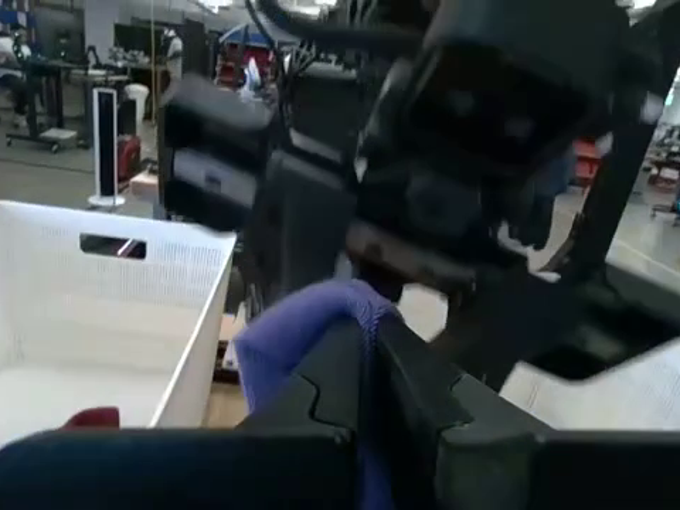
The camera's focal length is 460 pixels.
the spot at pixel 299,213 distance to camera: 14.2 cm
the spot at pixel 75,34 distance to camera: 485.0 cm
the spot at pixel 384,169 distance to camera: 15.2 cm
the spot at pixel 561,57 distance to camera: 11.5 cm
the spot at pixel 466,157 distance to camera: 14.7 cm
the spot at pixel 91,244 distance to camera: 53.7 cm
